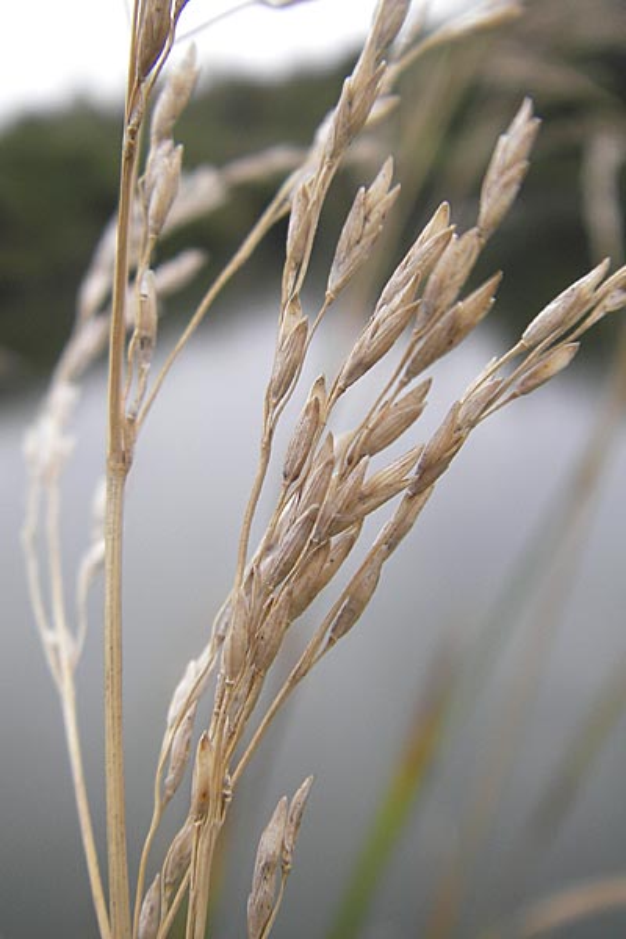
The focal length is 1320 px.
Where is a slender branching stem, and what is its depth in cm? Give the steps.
Location: (218, 284)
Edge pixels: (136, 421), (290, 183)
Apparent span = sqrt((290 - 136)^2 + (421 - 183)^2) = 283 px
Physical span ≈ 1.8 cm
Depth = focal length * physical span / apparent span = 1320 * 1.8 / 283 = 8.4 cm
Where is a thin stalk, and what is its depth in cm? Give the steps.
Location: (111, 561)
Edge pixels: (118, 936), (130, 129)
Apparent span = sqrt((130 - 118)^2 + (936 - 129)^2) = 807 px
Physical span ≈ 4.3 cm
Depth = focal length * physical span / apparent span = 1320 * 4.3 / 807 = 7.0 cm
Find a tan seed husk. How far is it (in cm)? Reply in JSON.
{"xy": [507, 169], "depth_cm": 7.6}
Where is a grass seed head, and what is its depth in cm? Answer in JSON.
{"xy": [174, 97], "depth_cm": 8.0}
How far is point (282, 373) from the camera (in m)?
0.07
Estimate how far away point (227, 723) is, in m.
0.07
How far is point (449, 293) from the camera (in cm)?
7.1
